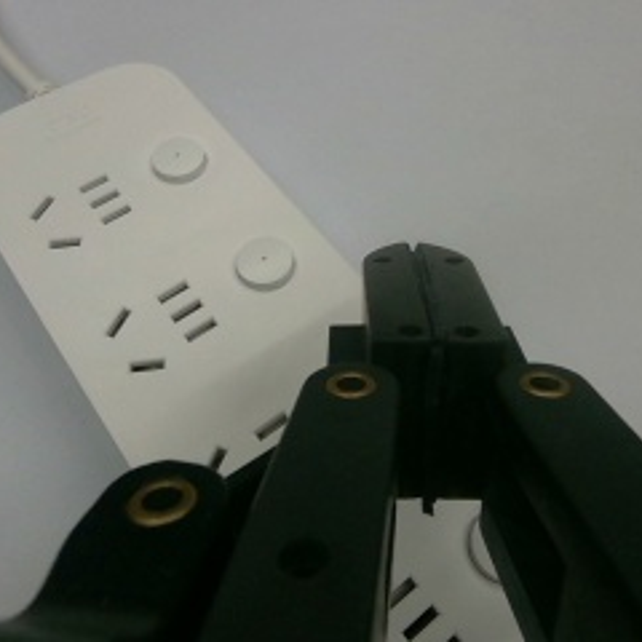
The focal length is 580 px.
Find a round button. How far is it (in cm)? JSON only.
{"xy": [266, 260], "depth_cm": 14.4}
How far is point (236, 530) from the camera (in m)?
0.07
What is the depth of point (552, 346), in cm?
17.2
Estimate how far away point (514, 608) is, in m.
0.07
